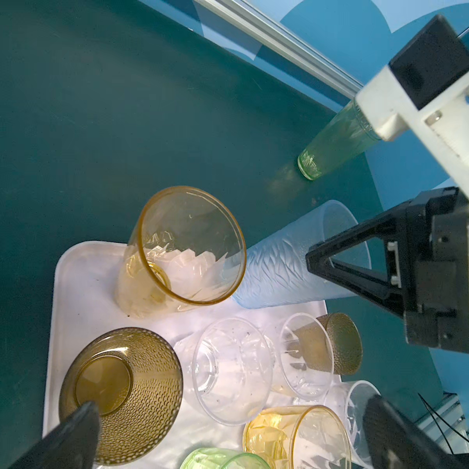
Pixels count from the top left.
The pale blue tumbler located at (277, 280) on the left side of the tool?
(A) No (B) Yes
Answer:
A
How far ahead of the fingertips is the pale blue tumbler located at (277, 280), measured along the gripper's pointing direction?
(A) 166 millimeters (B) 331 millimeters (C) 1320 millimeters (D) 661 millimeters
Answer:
A
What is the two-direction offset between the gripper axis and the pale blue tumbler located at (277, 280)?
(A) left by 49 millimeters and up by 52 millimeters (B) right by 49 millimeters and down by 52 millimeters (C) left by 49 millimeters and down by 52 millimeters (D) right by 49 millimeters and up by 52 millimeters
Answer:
B
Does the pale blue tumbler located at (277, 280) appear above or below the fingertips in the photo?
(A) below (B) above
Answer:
B
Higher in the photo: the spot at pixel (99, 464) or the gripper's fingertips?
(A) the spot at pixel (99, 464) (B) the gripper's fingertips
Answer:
B
